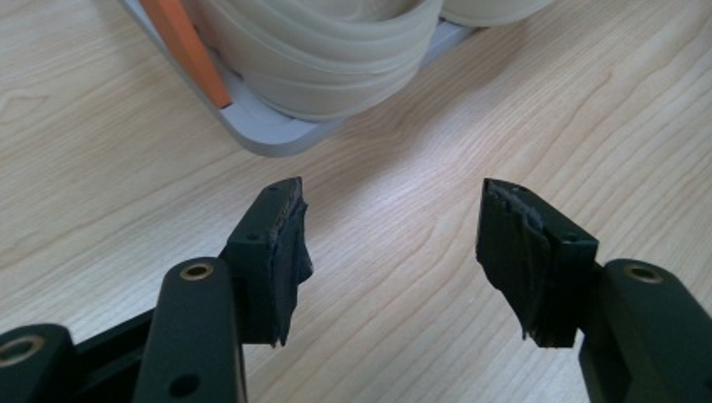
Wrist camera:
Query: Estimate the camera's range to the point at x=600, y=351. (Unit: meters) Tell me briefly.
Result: The estimated depth of the point at x=600, y=351 from the camera is 0.068m.
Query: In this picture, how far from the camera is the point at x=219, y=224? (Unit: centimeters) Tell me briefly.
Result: Looking through the camera, the point at x=219, y=224 is about 15.2cm away.
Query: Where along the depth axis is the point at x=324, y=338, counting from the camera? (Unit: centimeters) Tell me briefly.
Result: The point at x=324, y=338 has a depth from the camera of 14.3cm.
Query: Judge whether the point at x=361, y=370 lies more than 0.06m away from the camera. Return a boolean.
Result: true
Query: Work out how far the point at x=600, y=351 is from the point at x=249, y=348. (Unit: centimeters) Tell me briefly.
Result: As the crow flies, the point at x=600, y=351 to the point at x=249, y=348 is 11.4cm.
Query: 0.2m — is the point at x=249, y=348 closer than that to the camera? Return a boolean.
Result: true
